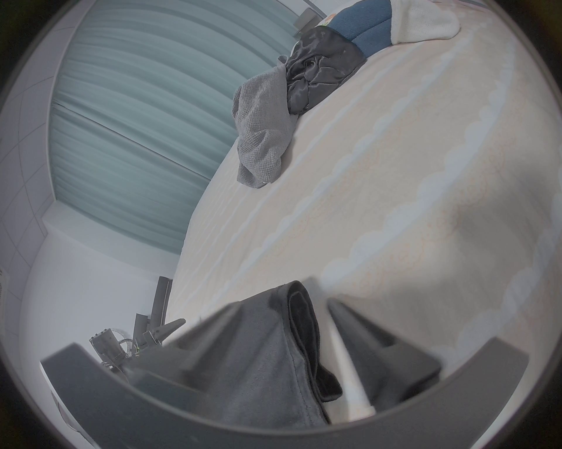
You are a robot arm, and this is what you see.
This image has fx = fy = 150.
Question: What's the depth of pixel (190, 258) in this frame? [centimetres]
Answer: 58.5 cm

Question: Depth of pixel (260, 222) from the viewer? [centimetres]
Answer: 21.0 cm

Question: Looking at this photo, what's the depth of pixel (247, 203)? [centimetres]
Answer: 27.4 cm

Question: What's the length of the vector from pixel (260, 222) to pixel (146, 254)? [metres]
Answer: 2.662 m

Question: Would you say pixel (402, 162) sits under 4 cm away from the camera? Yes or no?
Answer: no

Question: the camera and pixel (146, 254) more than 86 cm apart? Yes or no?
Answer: yes

